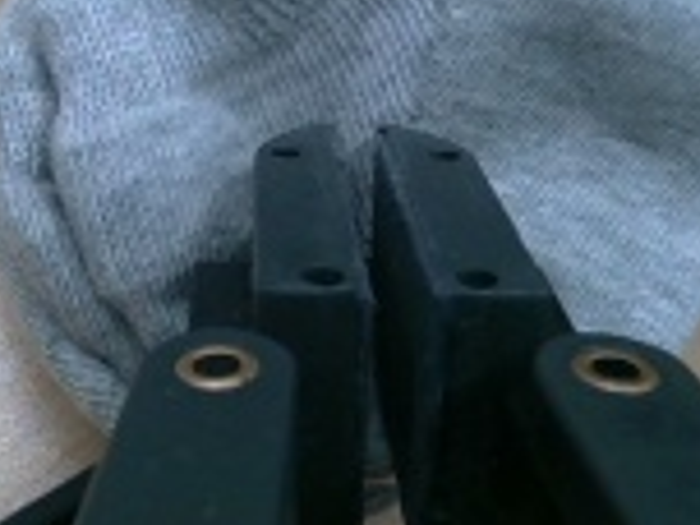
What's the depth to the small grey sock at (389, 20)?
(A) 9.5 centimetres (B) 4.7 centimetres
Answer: (A)
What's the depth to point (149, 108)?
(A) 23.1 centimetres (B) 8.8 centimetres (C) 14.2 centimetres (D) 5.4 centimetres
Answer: (B)
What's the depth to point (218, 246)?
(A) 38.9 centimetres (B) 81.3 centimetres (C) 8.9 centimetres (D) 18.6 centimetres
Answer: (C)
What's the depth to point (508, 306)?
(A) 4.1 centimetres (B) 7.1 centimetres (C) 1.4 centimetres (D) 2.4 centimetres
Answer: (B)
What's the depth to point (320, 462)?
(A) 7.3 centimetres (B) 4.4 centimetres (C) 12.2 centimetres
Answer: (A)
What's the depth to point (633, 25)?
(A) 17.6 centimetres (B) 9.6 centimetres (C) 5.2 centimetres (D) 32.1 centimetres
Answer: (B)
